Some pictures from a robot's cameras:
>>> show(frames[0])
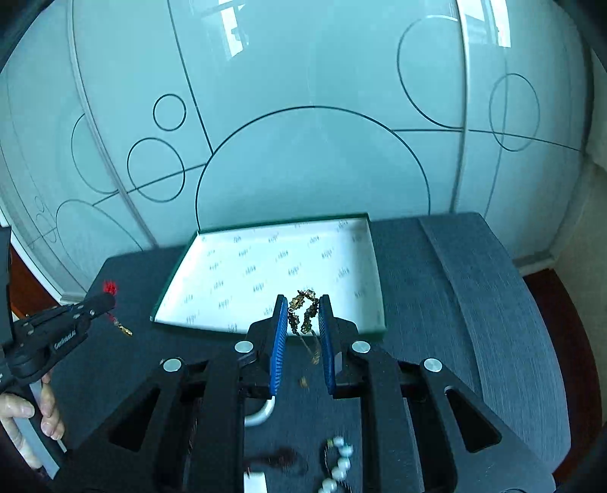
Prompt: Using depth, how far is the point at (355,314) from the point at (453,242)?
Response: 21.9 centimetres

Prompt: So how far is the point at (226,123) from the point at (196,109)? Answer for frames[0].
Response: 6.2 centimetres

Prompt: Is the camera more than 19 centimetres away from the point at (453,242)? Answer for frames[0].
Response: yes

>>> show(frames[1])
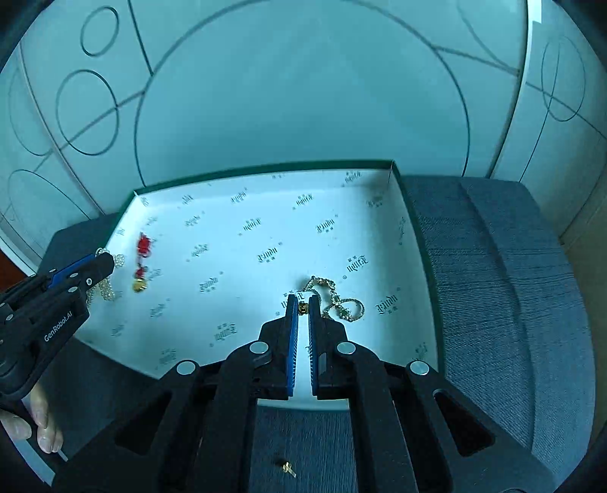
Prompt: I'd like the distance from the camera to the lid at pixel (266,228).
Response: 22.5 centimetres

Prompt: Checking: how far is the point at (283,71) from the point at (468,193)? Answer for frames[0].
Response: 44.6 centimetres

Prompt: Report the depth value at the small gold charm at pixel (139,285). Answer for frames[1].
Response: 20.0 centimetres

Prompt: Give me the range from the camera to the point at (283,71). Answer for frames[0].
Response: 28.0 centimetres

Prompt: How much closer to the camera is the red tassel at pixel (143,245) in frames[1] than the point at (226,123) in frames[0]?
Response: 11.3 centimetres

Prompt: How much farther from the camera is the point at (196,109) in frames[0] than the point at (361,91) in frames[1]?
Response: 10.9 centimetres

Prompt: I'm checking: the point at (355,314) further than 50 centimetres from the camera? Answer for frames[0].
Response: no

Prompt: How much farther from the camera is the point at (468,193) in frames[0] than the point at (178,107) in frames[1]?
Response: 20.3 centimetres

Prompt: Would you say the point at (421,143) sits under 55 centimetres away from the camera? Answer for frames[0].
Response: yes

